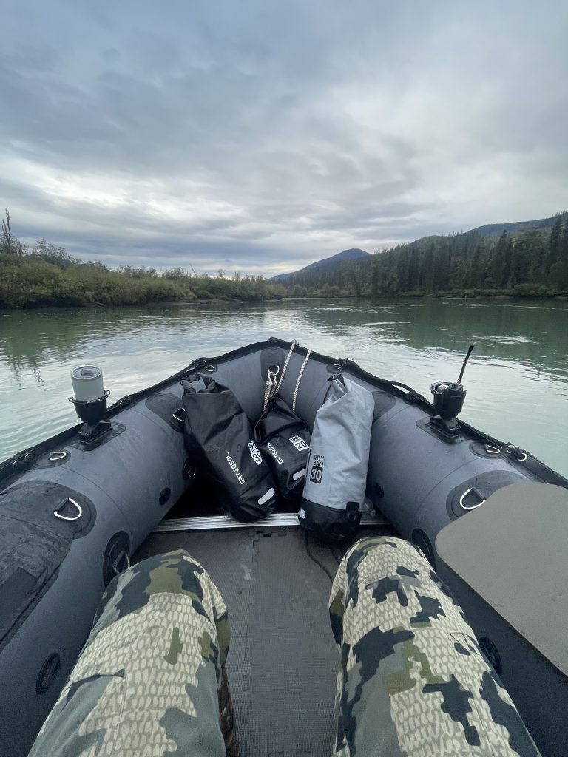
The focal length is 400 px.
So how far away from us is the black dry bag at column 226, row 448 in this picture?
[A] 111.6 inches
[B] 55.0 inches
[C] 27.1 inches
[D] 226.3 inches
B
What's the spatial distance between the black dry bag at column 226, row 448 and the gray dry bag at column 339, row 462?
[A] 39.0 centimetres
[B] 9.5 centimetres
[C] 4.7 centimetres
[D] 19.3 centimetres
A
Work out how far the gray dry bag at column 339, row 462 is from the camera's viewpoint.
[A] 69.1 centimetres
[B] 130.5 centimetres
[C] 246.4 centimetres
B
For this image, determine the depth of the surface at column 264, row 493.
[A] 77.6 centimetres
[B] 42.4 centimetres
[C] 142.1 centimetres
C
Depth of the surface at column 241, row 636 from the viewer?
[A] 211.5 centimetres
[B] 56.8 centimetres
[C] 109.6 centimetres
C
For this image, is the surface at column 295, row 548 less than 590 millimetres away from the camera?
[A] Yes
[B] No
B
